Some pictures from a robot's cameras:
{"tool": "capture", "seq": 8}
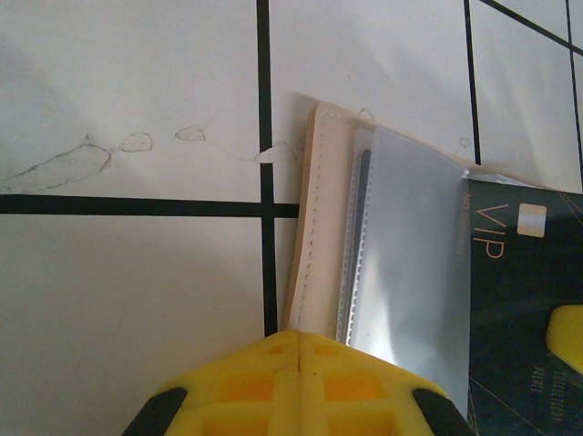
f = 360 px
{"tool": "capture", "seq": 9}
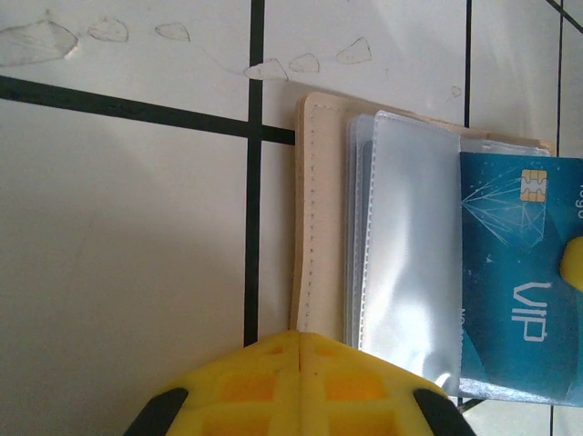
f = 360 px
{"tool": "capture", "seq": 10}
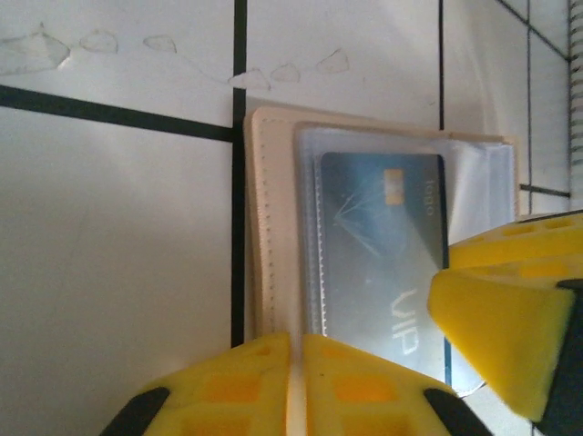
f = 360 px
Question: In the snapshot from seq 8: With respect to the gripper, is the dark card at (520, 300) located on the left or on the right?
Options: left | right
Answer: right

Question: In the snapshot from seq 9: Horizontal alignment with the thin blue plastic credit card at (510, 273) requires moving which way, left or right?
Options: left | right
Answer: right

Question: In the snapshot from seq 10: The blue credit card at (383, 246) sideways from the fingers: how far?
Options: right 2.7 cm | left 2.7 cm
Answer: right 2.7 cm

